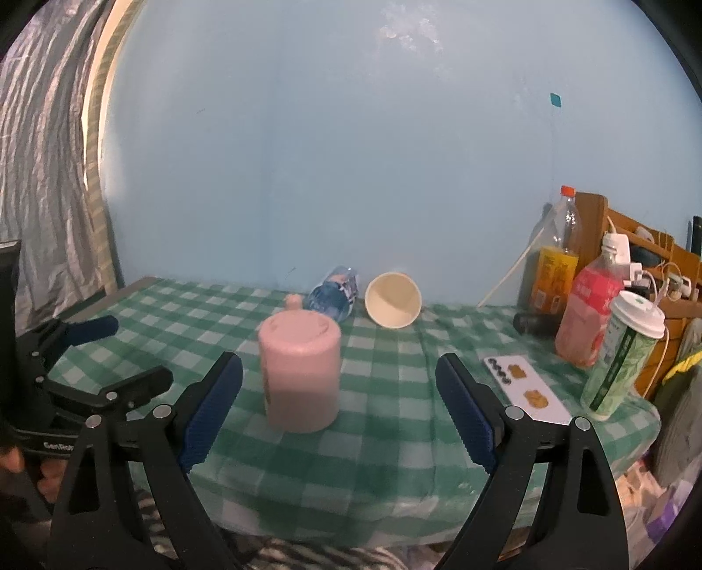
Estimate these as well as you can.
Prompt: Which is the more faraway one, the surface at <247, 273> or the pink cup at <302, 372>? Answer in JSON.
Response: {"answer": "surface at <247, 273>"}

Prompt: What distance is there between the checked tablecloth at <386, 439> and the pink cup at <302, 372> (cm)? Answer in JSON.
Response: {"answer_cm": 10.3}

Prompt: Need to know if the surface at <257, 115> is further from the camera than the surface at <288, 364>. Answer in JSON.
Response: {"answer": true}

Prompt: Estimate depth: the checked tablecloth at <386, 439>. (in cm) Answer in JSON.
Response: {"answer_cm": 21.2}

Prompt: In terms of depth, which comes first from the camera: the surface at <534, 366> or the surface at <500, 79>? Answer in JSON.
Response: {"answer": "surface at <534, 366>"}

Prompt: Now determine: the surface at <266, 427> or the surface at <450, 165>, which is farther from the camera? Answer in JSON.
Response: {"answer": "surface at <450, 165>"}

